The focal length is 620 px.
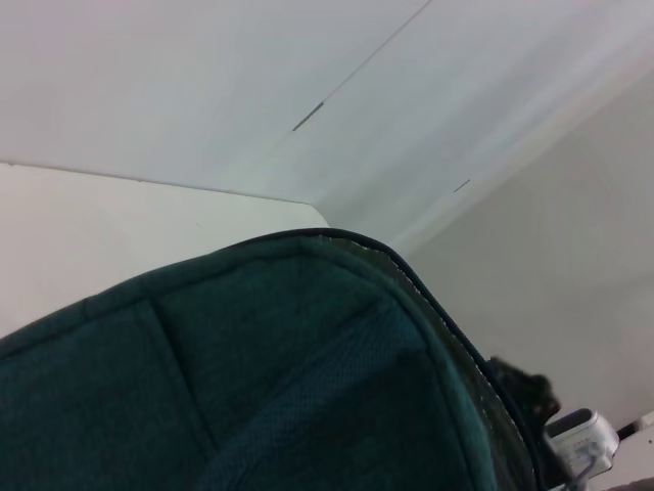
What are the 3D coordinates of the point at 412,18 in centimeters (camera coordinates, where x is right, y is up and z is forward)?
(8.5, 21.3, 58.2)

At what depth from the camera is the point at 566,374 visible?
1632mm

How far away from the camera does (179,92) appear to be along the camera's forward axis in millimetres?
475

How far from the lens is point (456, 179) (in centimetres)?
126.3

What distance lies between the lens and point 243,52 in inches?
18.81

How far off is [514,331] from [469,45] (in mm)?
1108

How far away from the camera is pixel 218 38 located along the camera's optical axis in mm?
445

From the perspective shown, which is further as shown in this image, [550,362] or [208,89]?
[550,362]

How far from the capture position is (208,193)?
2.127 feet

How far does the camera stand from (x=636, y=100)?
150.8cm

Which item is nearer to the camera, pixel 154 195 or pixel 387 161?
pixel 154 195

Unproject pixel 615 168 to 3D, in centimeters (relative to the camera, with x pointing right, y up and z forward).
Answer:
(72.3, 19.7, 153.8)

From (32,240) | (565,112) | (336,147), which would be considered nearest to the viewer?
(32,240)

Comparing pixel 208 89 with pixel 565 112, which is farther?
pixel 565 112

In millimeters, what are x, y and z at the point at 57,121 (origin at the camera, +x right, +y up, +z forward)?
(-179, 87, 427)

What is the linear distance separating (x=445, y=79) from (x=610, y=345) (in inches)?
43.78

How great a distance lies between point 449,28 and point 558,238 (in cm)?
108.8

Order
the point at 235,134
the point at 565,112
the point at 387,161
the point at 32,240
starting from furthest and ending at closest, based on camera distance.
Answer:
the point at 565,112 > the point at 387,161 > the point at 235,134 > the point at 32,240

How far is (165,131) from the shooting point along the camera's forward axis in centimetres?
51.0

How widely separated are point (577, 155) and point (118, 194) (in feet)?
4.373

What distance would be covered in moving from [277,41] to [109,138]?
0.490 ft

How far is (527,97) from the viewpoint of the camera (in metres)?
1.035

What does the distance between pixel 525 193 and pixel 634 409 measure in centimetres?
61.0
